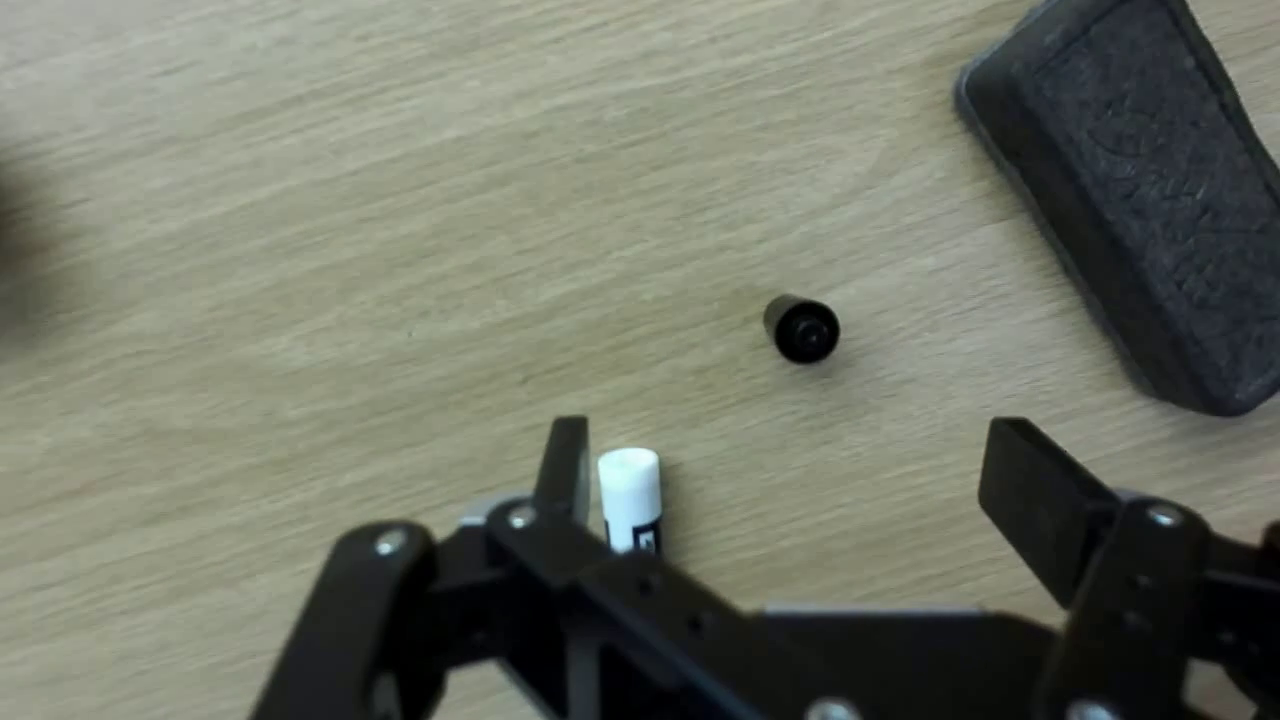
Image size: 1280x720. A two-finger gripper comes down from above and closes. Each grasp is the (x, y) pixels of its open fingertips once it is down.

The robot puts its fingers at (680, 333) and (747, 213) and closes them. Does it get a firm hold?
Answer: No

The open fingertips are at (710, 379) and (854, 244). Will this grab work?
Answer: Yes

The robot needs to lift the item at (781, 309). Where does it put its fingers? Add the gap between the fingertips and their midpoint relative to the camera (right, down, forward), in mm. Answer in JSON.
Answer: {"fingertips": [[753, 378], [828, 265]], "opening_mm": 40, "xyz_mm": [44, -12, 220]}

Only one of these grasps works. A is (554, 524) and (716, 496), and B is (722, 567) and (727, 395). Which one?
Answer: A

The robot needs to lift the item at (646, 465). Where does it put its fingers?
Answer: [[572, 491], [692, 485]]

